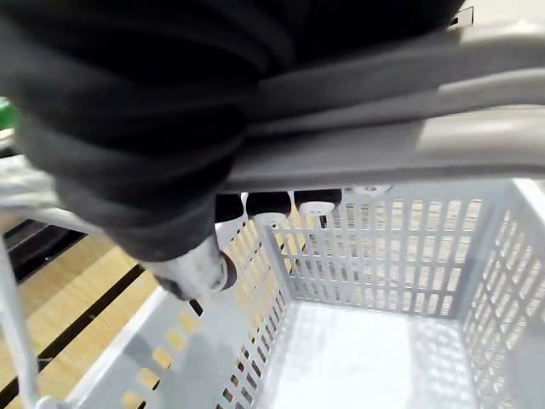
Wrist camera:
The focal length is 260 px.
Question: Out of point (472, 244) and point (341, 273), which is closer in?
Answer: point (472, 244)

Question: How far is point (261, 175) from point (472, 244), in inches? Digits only.
Answer: 10.2

Question: What distance is point (261, 175) from the camera at, in inches? Digits only.
Answer: 2.6

Question: What's the distance from my viewpoint to point (473, 377), in inches? Digits only.
Answer: 9.9

Question: What is the depth value of point (261, 97), in inches? Digits only.
Answer: 2.4

Question: Point (473, 377) to point (167, 225), how far, in inches? Digits only.
Answer: 13.3

Question: Find the depth of point (454, 329). [inches] Digits only.
Answer: 11.4

